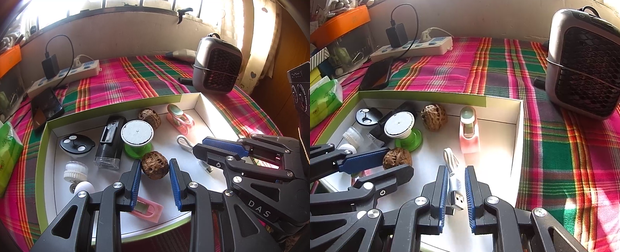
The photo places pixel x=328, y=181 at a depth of 13.7cm.
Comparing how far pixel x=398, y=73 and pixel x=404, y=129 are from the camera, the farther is pixel x=398, y=73.
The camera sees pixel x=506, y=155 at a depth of 14.6cm.
